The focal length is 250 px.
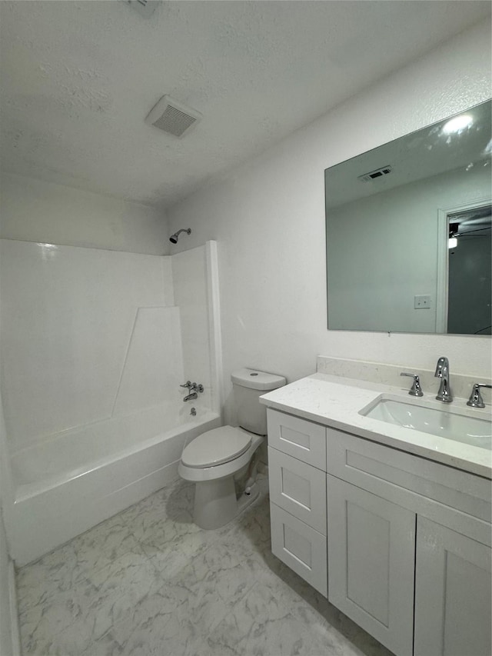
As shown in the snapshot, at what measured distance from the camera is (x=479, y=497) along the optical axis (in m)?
0.64

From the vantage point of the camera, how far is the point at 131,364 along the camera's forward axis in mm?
2289

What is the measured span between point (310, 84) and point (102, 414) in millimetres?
2641

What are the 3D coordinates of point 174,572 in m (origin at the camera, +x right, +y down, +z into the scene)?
(-0.36, 1.22, 1.23)

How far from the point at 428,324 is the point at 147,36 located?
63.8 inches

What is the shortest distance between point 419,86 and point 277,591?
7.63 ft

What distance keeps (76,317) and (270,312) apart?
1.58 metres

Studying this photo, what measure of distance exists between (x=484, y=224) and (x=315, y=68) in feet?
3.20

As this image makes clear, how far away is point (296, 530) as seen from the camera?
3.51 ft

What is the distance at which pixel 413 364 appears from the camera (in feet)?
3.81

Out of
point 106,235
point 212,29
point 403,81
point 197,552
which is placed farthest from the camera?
point 106,235

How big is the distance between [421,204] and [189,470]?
177 centimetres

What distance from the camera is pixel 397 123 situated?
3.73 feet

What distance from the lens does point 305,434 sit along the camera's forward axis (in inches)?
39.2

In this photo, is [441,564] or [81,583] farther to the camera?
[81,583]

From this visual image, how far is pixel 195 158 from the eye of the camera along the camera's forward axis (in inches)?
66.7

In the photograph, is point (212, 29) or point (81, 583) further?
point (81, 583)

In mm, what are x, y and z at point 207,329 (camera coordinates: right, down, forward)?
(-339, 14, 2193)

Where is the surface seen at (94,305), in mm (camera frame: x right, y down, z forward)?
(-1295, -190, 2104)

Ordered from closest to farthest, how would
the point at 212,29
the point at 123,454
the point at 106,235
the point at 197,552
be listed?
the point at 212,29
the point at 197,552
the point at 123,454
the point at 106,235

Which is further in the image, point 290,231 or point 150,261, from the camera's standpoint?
point 150,261

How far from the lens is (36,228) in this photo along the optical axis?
1.85 meters

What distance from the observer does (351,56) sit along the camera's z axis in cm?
104
